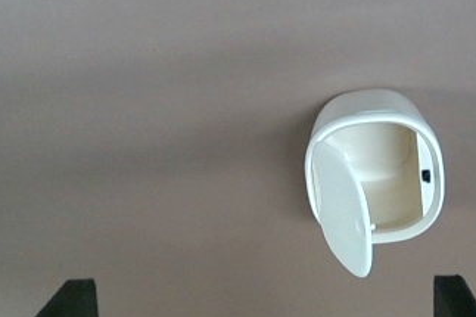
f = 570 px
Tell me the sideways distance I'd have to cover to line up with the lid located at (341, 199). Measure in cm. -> 4.0 centimetres to the right
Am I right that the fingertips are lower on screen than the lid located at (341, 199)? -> yes
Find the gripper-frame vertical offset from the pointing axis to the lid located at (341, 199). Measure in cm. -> 11.1 centimetres down
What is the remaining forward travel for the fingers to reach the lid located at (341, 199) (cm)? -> around 37.0 centimetres
